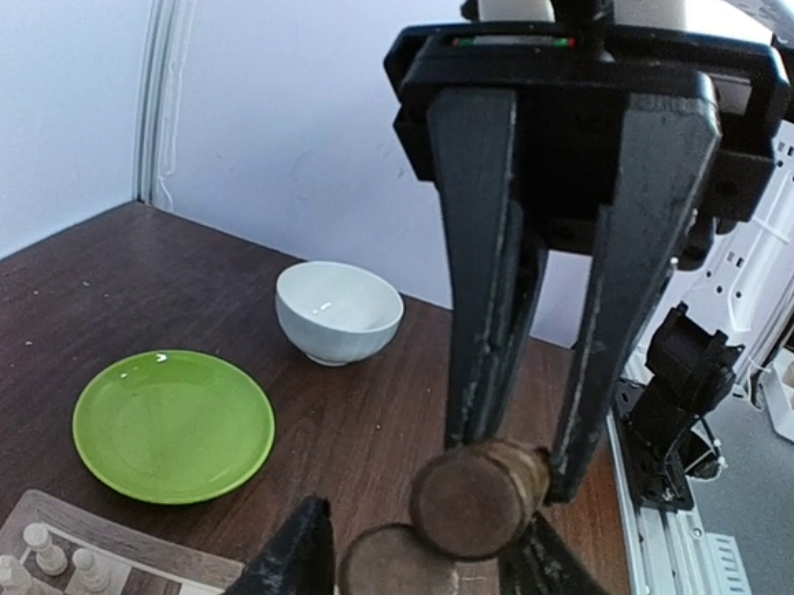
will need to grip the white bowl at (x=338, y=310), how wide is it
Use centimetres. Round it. Somewhere near 11 cm.
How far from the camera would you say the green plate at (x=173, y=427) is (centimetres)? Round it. Approximately 30 cm.
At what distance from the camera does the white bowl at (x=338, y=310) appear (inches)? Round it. That's 18 in.
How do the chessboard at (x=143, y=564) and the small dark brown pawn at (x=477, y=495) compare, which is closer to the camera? It looks like the small dark brown pawn is nearer.
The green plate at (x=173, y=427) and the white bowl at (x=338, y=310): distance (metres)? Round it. Around 0.20 m.
